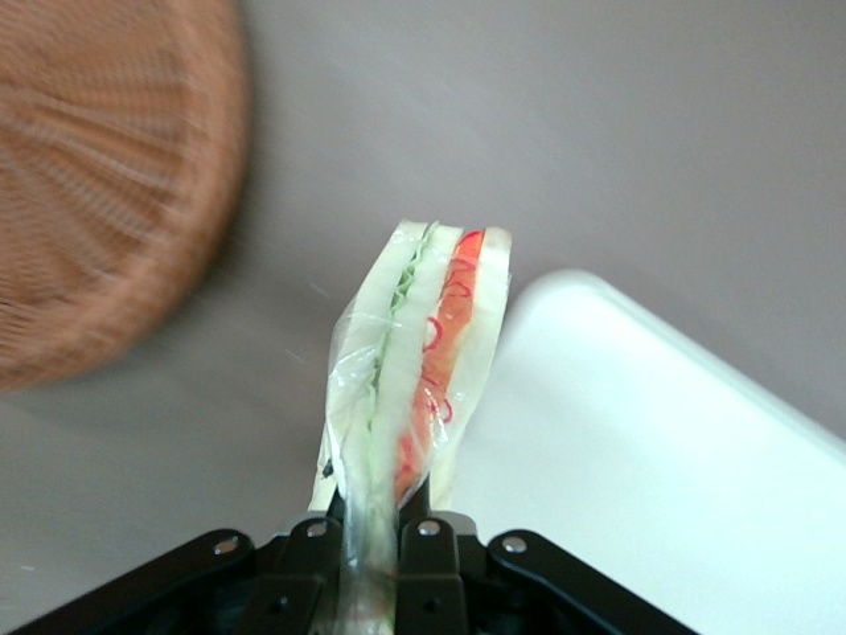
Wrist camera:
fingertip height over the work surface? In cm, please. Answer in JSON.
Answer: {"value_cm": 14.8}
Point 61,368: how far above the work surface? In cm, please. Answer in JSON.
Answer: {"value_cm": 5.7}
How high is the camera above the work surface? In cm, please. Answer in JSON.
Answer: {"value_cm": 29.6}
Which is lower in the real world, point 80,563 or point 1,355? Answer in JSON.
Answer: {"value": "point 80,563"}
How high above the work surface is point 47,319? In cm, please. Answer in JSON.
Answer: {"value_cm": 2.5}
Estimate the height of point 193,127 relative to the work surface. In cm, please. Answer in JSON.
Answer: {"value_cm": 1.6}
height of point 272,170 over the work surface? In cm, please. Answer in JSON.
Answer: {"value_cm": 0.0}
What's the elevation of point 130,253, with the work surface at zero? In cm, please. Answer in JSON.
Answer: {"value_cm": 1.5}
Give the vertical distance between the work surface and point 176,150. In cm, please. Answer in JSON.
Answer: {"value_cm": 1.5}
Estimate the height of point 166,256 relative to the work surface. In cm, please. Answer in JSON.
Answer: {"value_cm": 4.3}
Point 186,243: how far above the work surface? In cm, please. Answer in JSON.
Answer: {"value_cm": 5.1}
